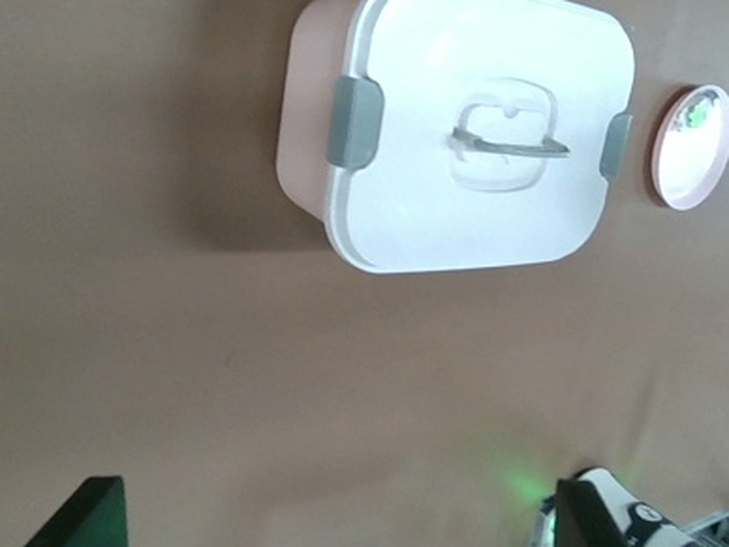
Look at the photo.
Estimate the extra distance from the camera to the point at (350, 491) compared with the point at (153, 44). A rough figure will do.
Compared with the point at (153, 44), the point at (350, 491) is farther from the lens by 0.30 m.
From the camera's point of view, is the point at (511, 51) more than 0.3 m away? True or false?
true
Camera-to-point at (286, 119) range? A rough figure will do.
The distance between the lens and the point at (286, 119) is 0.64 m.
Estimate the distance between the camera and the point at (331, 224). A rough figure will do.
By my estimate, the point at (331, 224) is 0.56 m from the camera.
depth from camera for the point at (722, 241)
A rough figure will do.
The depth at the point at (722, 241) is 1.22 m.
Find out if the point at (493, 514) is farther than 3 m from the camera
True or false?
false
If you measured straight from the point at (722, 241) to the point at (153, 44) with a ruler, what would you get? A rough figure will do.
The estimated distance from the point at (153, 44) to the point at (722, 241) is 1.02 m.
